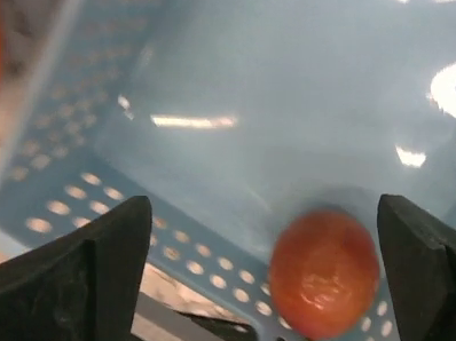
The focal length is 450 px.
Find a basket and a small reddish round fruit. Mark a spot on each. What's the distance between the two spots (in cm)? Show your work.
Basket: pixel (278, 45), depth ~ 23.3 cm
Small reddish round fruit: pixel (324, 266), depth ~ 22.6 cm
Offset across the image ~ 11.5 cm
Depth offset = 23.3 - 22.6 = 0.7 cm
Total distance = sqrt(offset across the image**2 + depth offset**2) = sqrt(11.5**2 + 0.7**2) = 11.5 cm
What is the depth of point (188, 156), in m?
0.258
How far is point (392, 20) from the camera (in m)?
0.224
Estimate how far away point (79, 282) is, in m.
0.093
